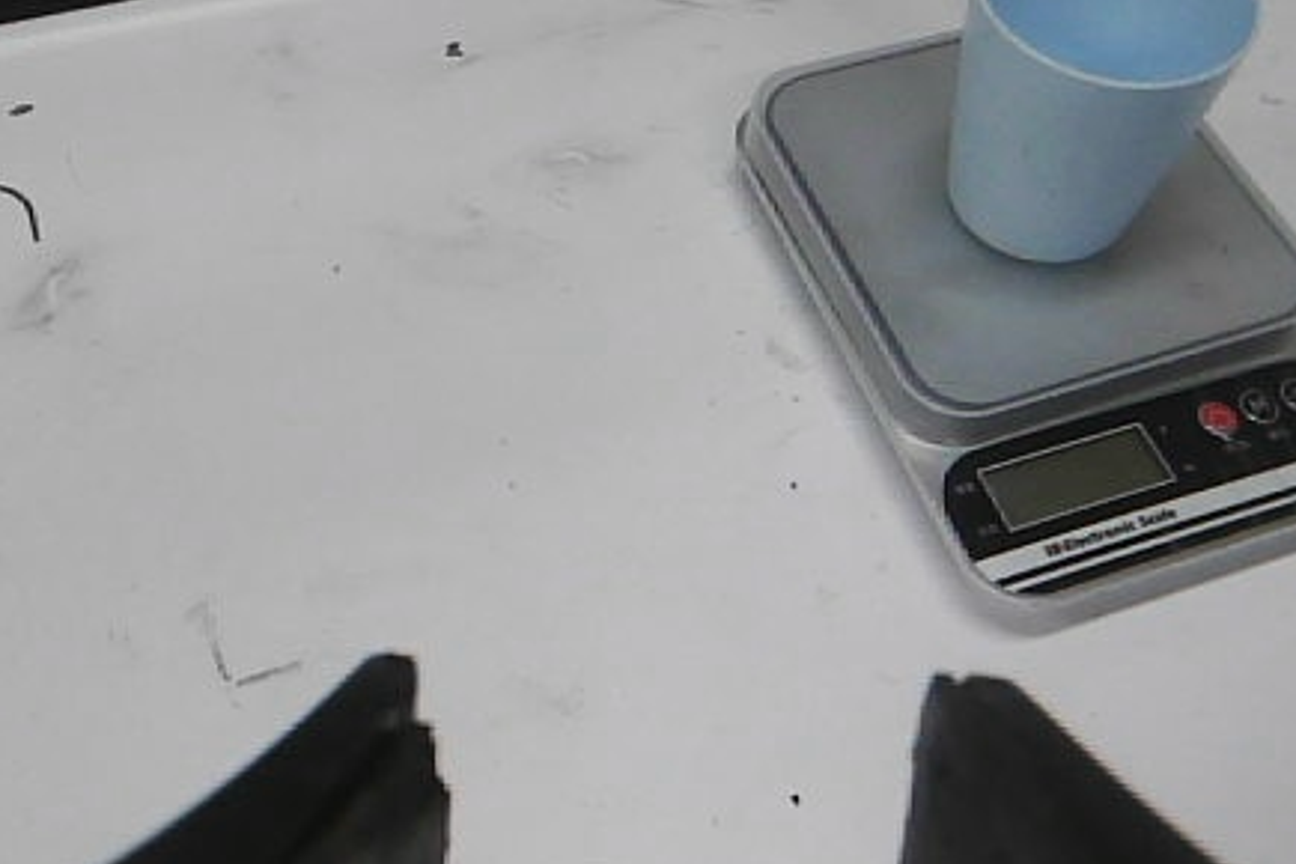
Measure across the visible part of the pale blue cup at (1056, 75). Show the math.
True span: about 6.6 cm
Opposite edges: (961, 56), (1209, 106)
Apparent span = sqrt((1209 - 961)^2 + (106 - 56)^2) = 253 px
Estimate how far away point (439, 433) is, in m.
0.437
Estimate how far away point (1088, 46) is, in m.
0.431
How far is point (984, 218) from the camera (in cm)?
43.3
